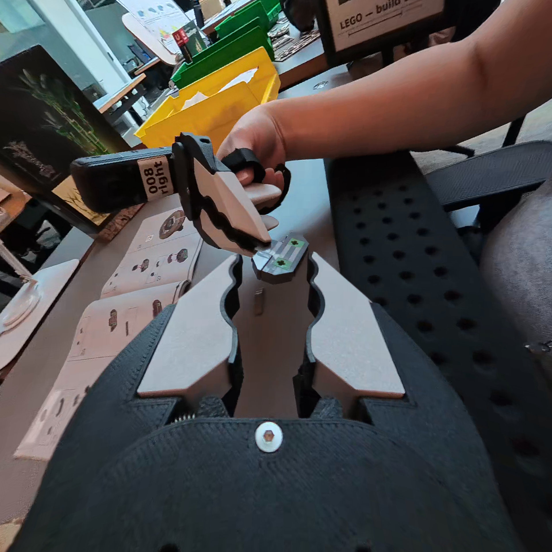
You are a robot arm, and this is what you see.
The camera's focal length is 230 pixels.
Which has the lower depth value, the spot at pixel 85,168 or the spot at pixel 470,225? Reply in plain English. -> The spot at pixel 85,168, it seems.
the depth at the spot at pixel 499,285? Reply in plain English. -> Estimated at 203 millimeters.
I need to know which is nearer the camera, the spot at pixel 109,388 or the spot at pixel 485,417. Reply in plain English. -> Closer: the spot at pixel 109,388
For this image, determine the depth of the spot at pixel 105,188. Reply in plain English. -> Around 199 millimeters.
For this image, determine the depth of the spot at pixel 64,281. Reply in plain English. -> Depth: 447 millimeters.
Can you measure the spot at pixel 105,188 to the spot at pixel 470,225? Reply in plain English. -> 498 millimeters
